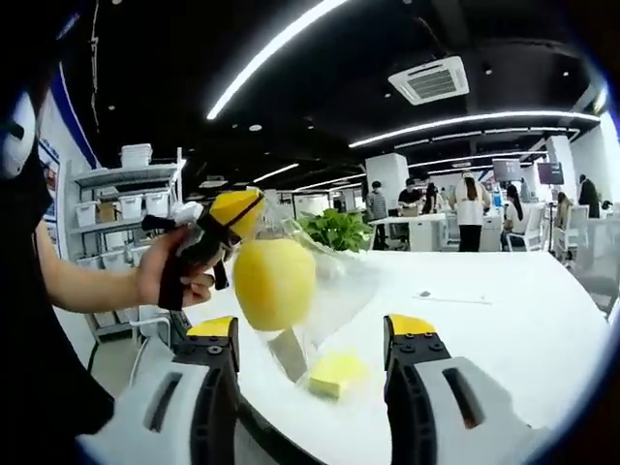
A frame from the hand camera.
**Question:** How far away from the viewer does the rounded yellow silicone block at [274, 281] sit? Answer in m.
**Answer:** 0.13

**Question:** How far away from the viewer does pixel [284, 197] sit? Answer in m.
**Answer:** 5.30

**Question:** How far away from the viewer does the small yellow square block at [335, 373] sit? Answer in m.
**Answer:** 0.29

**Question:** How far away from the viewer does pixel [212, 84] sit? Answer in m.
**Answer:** 1.92

